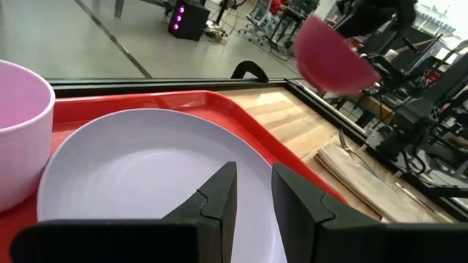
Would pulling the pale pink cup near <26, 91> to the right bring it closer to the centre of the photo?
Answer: yes
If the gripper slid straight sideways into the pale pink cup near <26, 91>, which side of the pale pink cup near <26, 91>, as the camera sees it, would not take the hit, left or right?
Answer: left
